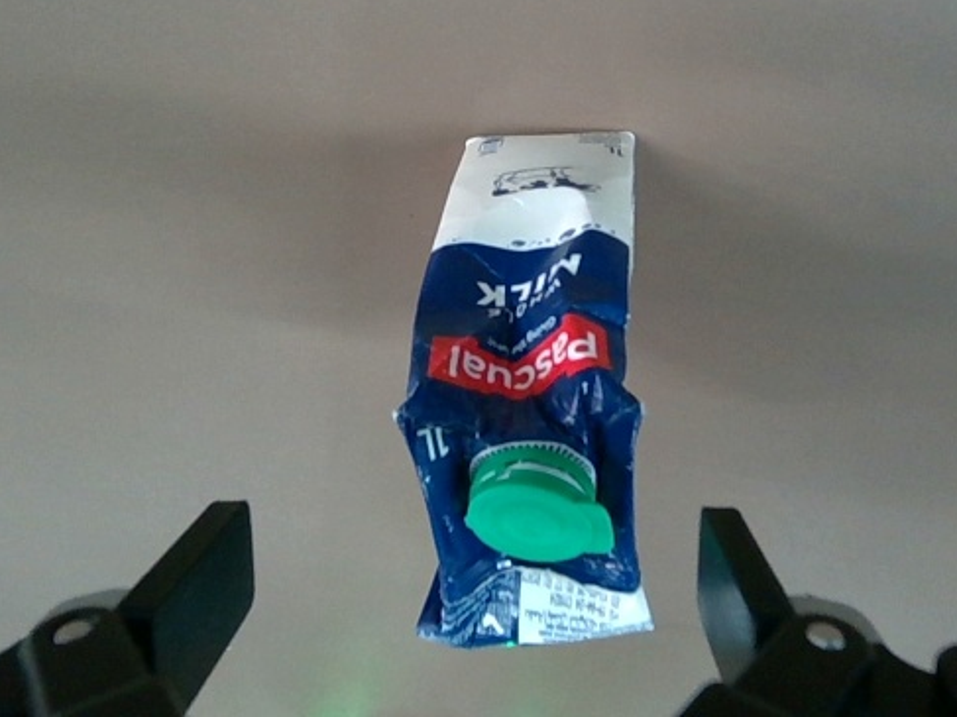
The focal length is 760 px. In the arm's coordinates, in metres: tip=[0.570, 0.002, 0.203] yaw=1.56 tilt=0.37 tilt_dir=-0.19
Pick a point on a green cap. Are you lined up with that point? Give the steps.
Green cap: pixel (539, 503)
Where the gripper would land: (488, 493)
Error right in the picture: about 0.011 m
Error up in the picture: about -0.002 m
Picture right, in the arm's axes = (cos(yaw), sin(yaw)) = (cos(1.56), sin(1.56)) = (0.011, 1.000)
Picture up, in the arm's axes = (-sin(yaw), cos(yaw)) = (-1.000, 0.011)
Move = error right * picture right + error up * picture up = 0.011 * (0.011, 1.000) + (-0.002) * (-1.000, 0.011) = (0.002, 0.011) m
Goal = tip + move = (0.570, 0.002) + (0.002, 0.011) = (0.572, 0.013) m
Length of the move = sqrt(0.002^2 + 0.011^2) = 0.011 m
Lined up (within 0.02 m)? 0.011 < 0.02, so yes
